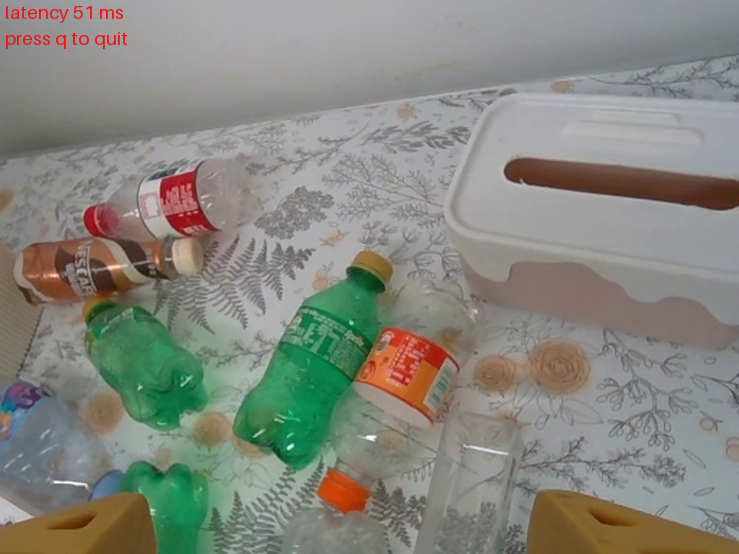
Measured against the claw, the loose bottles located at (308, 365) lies left.
